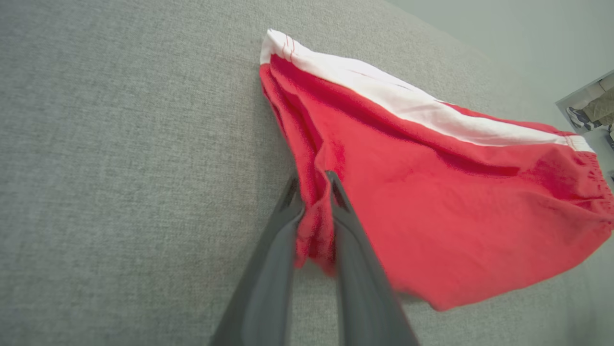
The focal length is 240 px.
Checking: how far is the spot at (159, 138) from my camera right now?
Answer: approximately 12 centimeters
What depth would a depth sensor at the camera report for the red cloth at (432, 192)?
Answer: approximately 16 centimeters
The spot at (495, 88) and the spot at (548, 306): which is further from the camera?
Answer: the spot at (495, 88)
In this image, is the spot at (112, 300) over 4 centimeters away from the camera? Answer yes or no.
Answer: yes
Which is the far one, the spot at (250, 124) or the spot at (204, 203)?
Answer: the spot at (250, 124)
